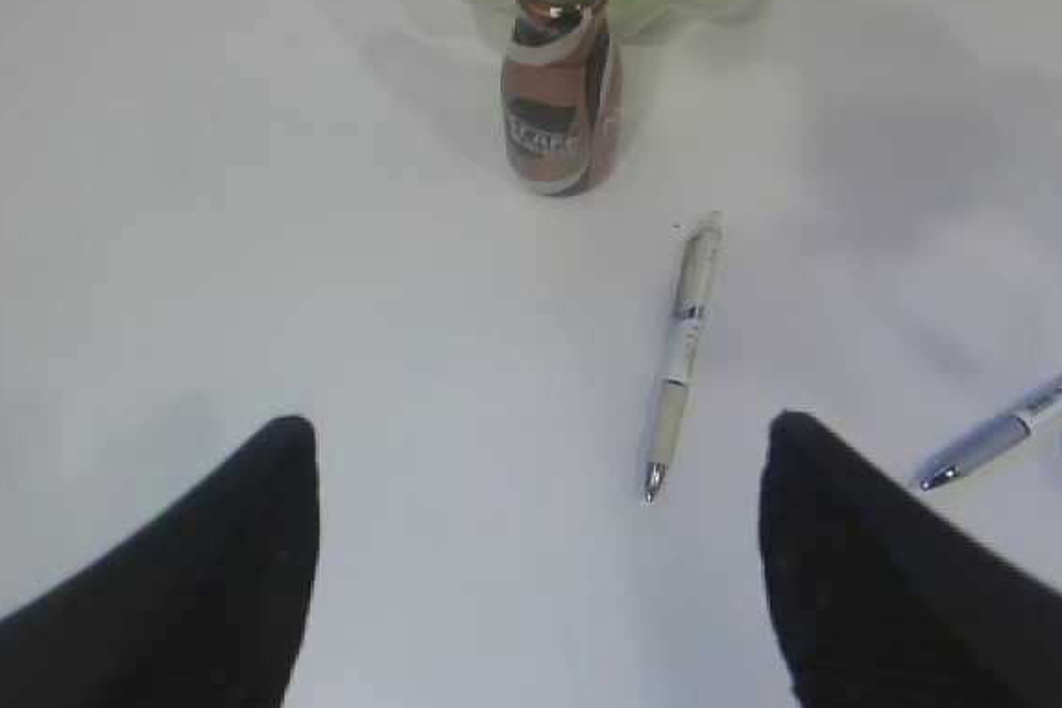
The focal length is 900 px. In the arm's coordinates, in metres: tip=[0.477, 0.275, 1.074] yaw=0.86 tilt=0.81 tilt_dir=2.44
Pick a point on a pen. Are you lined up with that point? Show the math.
Pen: pixel (699, 259)
Spot straight below the gripper: (535, 614)
Gap right in the image: about 0.080 m
Gap up in the image: about 0.161 m
Image right, in the arm's axes = (cos(yaw), sin(yaw)) = (cos(0.86), sin(0.86)) = (0.652, 0.758)
Image up, in the arm's axes = (-sin(yaw), cos(yaw)) = (-0.758, 0.652)
Move = gap right * image right + gap up * image up = 0.080 * (0.652, 0.758) + 0.161 * (-0.758, 0.652) = (-0.070, 0.166) m
Goal = tip + move = (0.477, 0.275) + (-0.070, 0.166) = (0.407, 0.441) m
Length of the move = sqrt((-0.070)^2 + 0.166^2) = 0.180 m
Lined up (within 0.02 m)? 0.180 >= 0.02, so no
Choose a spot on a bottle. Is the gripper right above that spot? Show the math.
Bottle: pixel (560, 76)
Spot straight below the gripper: (535, 614)
Gap right in the image: about 0.010 m
Gap up in the image: about 0.204 m
Image right, in the arm's axes = (cos(yaw), sin(yaw)) = (cos(0.86), sin(0.86)) = (0.652, 0.758)
Image up, in the arm's axes = (-sin(yaw), cos(yaw)) = (-0.758, 0.652)
Move = gap right * image right + gap up * image up = 0.010 * (0.652, 0.758) + 0.204 * (-0.758, 0.652) = (-0.148, 0.141) m
Goal = tip + move = (0.477, 0.275) + (-0.148, 0.141) = (0.329, 0.416) m
Length of the move = sqrt((-0.148)^2 + 0.141^2) = 0.204 m
Lined up (within 0.02 m)? 0.204 >= 0.02, so no
